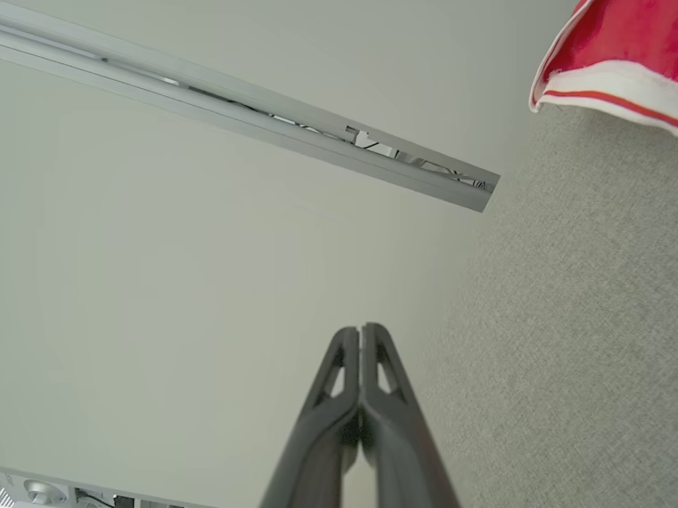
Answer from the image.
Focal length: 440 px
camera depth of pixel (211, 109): 68.9 centimetres
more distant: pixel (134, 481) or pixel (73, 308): Pixel (134, 481)
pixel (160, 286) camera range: 82.2 centimetres
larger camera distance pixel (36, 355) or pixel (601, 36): Pixel (36, 355)
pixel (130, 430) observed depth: 98.4 centimetres
